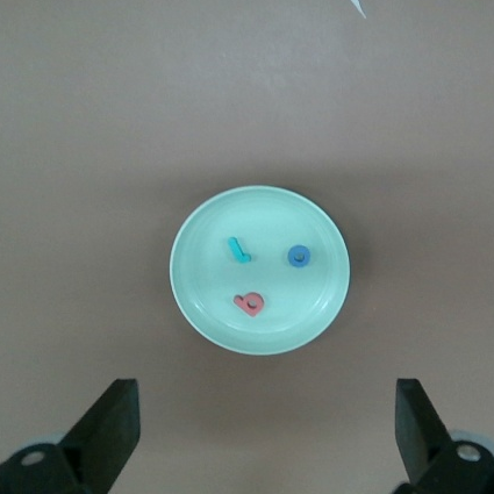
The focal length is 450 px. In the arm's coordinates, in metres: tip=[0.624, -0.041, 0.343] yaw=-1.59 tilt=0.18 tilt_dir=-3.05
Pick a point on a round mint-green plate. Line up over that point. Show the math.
Round mint-green plate: pixel (207, 296)
Going straight down, the gripper lands at: (280, 196)
Offset right in the picture ≈ -0.087 m
Offset up in the picture ≈ -0.118 m
Picture right, in the arm's axes = (cos(yaw), sin(yaw)) = (cos(-1.59), sin(-1.59)) = (-0.019, -1.000)
Picture up, in the arm's axes = (-sin(yaw), cos(yaw)) = (1.000, -0.019)
Move = offset right × picture right + offset up × picture up = -0.087 × (-0.019, -1.000) + (-0.118) × (1.000, -0.019) = (-0.116, 0.089) m
Goal = tip + move = (0.624, -0.041) + (-0.116, 0.089) = (0.508, 0.048) m
Distance to move = √((-0.116)² + 0.089²) = 0.146 m
Lined up before the move (within 0.02 m)? 0.146 ≥ 0.02, so no
